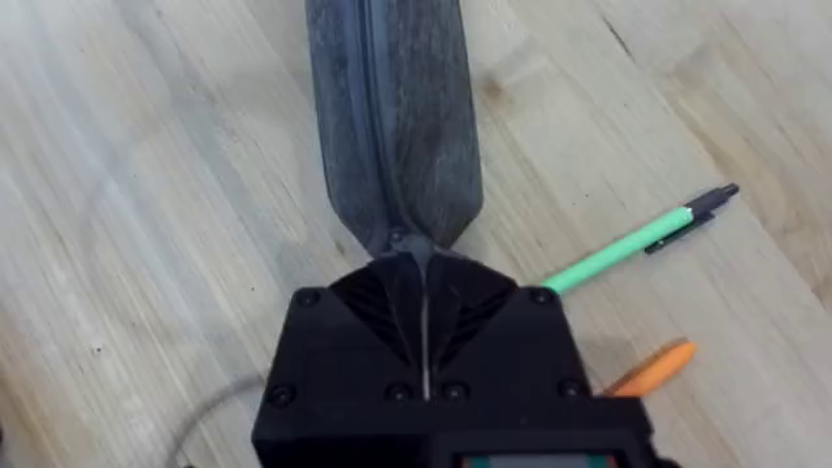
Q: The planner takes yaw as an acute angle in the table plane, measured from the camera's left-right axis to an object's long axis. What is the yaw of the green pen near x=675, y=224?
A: 28 degrees
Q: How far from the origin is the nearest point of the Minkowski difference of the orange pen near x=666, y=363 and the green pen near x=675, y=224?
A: 48 mm
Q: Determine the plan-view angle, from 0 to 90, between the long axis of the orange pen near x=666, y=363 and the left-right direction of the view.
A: 33 degrees
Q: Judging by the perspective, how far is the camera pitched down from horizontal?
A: 81 degrees
